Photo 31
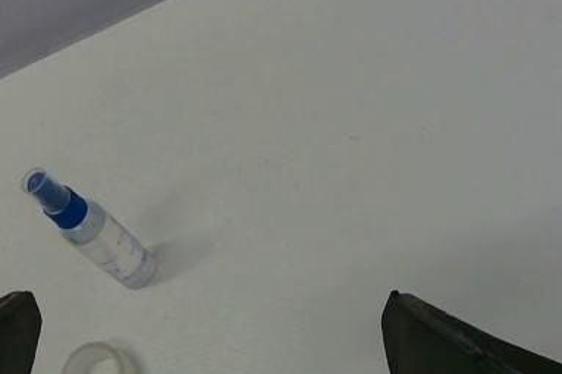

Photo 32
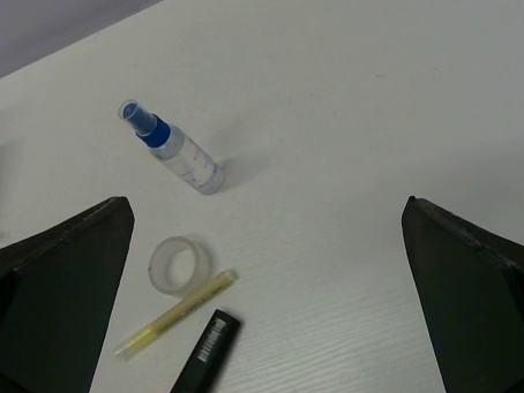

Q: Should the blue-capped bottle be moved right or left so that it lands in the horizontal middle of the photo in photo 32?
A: right
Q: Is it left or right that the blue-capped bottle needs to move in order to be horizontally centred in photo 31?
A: right
